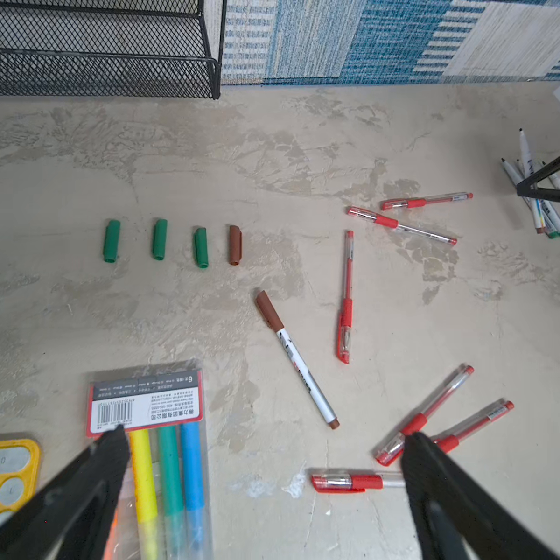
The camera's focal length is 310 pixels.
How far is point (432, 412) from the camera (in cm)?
31.9
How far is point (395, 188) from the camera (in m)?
0.43
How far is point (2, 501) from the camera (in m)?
0.23
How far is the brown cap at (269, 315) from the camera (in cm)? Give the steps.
Real size ≈ 4.1 cm
Endpoints: (258, 294), (278, 331)
Size in pixels = √((278 − 258)² + (331 − 294)²) = 42 px
Depth = focal length × real size / size in pixels = 310 × 4.1 / 42 = 30.3 cm
